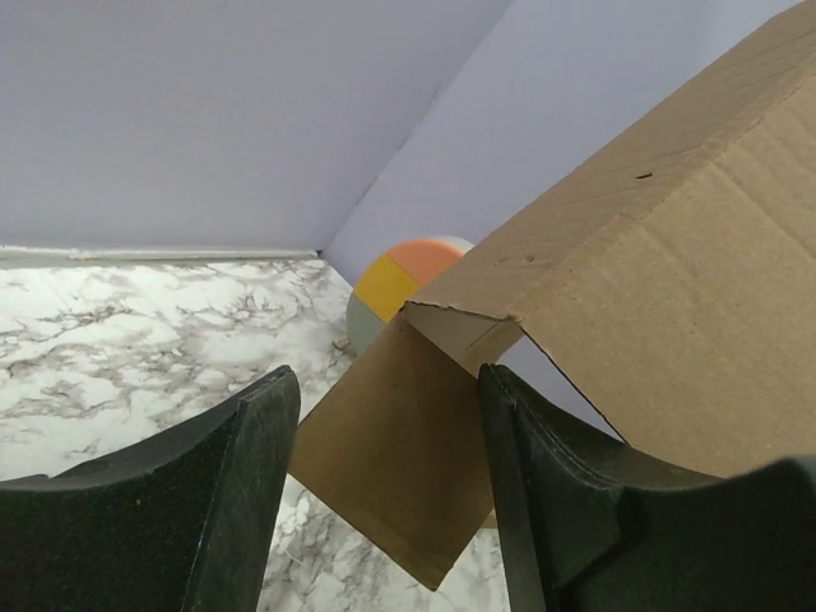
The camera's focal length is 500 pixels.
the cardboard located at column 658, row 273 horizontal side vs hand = right
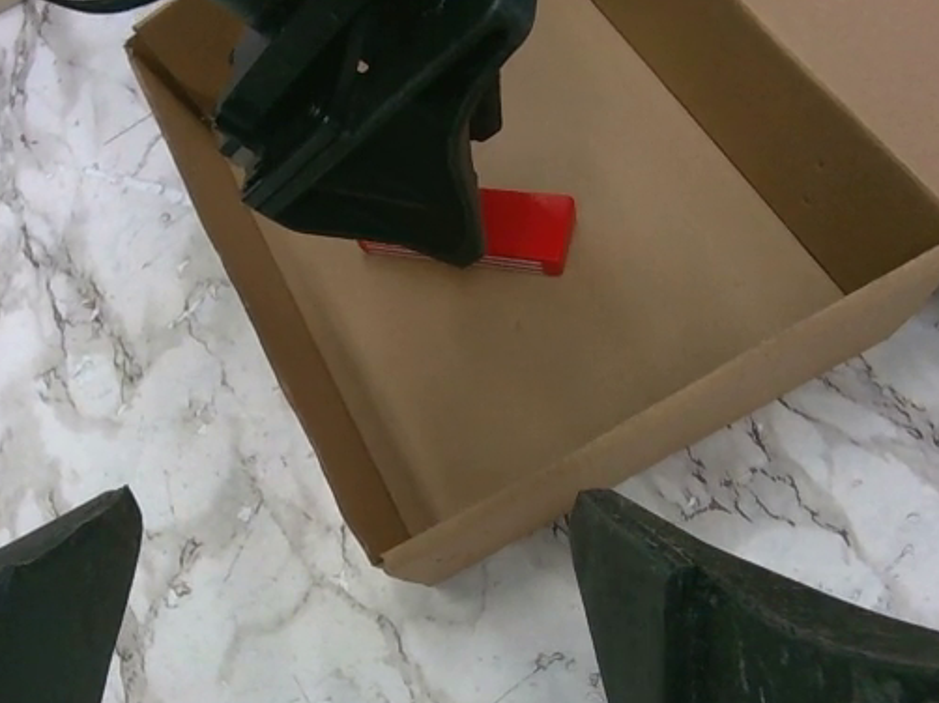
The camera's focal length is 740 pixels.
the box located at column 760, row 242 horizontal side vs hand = right
